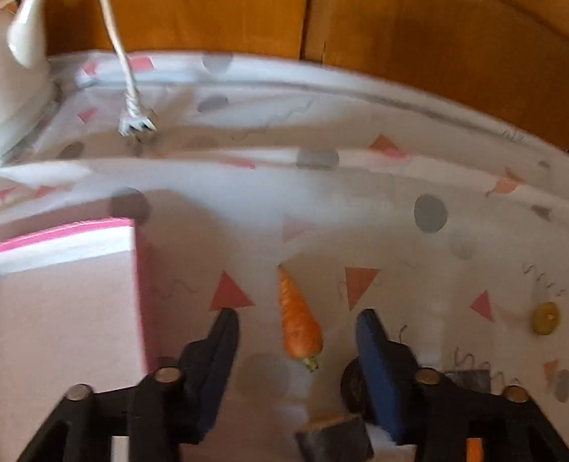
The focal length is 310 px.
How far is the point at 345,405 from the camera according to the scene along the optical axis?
14.9cm

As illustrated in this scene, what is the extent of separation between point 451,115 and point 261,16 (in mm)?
215

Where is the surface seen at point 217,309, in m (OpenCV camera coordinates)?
(-0.039, 0.045, 0.173)

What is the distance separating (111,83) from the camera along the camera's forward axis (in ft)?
0.911

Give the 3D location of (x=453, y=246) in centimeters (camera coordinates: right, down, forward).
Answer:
(12.9, 1.2, 21.3)

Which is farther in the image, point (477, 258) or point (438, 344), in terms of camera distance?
point (477, 258)

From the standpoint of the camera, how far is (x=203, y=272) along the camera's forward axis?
0.184 metres

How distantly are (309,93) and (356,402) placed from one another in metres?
0.249

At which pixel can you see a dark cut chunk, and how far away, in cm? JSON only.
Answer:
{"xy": [335, 446], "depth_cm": 11.4}

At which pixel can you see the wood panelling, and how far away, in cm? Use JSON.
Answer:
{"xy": [451, 8], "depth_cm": 19.9}

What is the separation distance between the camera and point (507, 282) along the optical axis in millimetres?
203

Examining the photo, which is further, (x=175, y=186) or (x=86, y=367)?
(x=175, y=186)

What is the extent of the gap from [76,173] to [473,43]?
362 mm

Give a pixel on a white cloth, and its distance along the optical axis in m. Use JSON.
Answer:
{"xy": [400, 204], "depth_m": 0.218}

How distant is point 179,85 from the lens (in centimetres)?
28.3

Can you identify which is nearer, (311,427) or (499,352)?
(311,427)

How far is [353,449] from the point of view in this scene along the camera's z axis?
0.372 ft

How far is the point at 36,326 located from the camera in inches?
5.79

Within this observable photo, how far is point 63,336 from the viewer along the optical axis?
0.484ft

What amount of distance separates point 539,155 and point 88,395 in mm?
445
